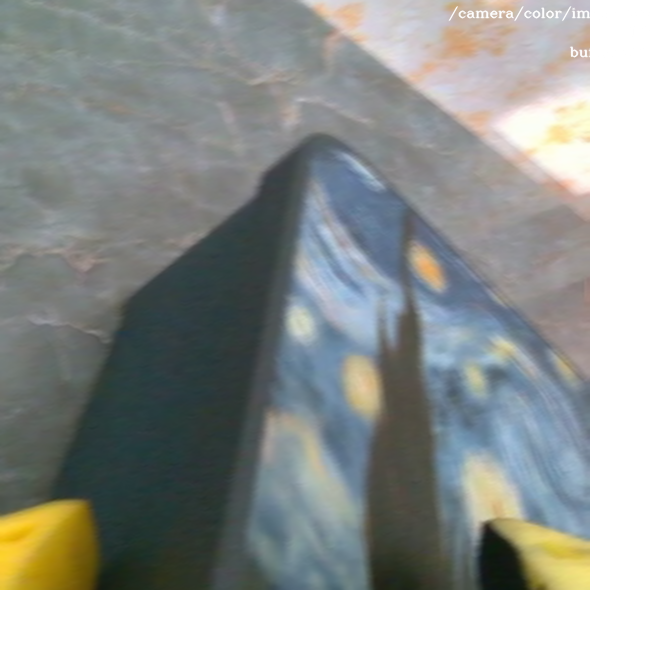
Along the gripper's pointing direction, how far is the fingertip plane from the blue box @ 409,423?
about 2.6 cm
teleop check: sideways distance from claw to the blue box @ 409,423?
right: 2.3 cm
